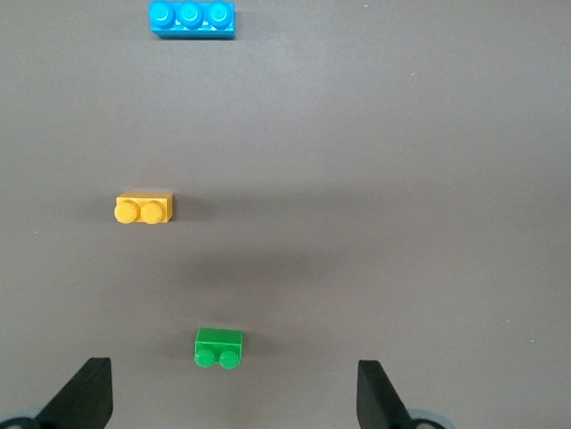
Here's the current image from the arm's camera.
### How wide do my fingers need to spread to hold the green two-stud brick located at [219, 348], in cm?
The green two-stud brick located at [219, 348]: about 6.5 cm.

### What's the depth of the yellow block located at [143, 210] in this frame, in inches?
It's 19.7 in away.

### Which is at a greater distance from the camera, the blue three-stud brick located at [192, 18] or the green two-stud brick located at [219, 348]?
That's the green two-stud brick.

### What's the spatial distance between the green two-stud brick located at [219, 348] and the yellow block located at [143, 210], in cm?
~21.2 cm

